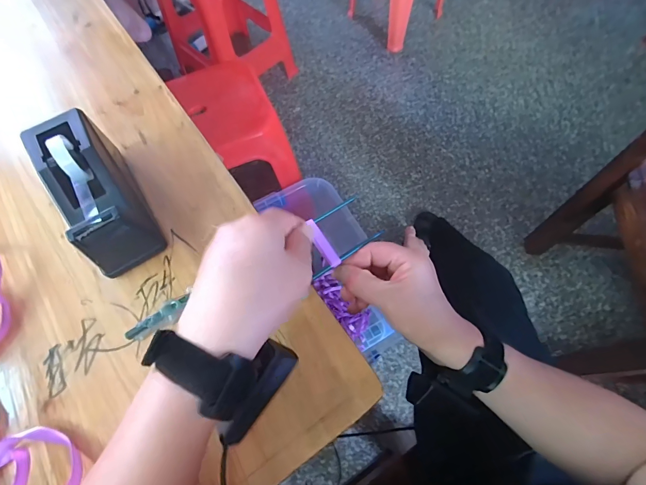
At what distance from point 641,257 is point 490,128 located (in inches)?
30.41

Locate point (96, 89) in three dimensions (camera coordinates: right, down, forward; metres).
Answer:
(-0.291, -0.197, 0.436)

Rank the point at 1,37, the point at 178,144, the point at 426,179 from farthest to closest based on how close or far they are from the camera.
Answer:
the point at 426,179 → the point at 1,37 → the point at 178,144

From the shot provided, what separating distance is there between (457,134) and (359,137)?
0.359 metres

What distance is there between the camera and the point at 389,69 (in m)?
1.410

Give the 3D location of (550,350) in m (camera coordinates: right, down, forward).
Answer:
(0.611, 0.289, 0.914)

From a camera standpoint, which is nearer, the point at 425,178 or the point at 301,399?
the point at 301,399

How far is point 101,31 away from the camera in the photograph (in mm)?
482

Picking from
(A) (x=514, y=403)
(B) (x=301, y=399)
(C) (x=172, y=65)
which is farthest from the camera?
(C) (x=172, y=65)

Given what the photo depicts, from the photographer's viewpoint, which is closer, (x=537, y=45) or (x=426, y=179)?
(x=426, y=179)

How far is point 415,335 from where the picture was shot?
0.974 ft

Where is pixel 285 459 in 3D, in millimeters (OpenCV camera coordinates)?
(-28, 164, 256)

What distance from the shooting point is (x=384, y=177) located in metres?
1.204

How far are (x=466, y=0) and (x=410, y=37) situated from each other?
1.257 ft

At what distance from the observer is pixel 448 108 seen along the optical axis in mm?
1302

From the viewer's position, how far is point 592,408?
0.975 ft

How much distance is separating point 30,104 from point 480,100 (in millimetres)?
1368

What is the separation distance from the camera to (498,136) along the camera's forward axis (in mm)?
1242

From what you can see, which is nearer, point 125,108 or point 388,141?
point 125,108

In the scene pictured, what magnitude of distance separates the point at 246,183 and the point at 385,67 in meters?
0.763

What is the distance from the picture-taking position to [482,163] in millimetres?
1197

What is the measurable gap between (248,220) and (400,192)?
3.273ft

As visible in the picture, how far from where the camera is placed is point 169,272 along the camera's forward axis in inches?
12.72
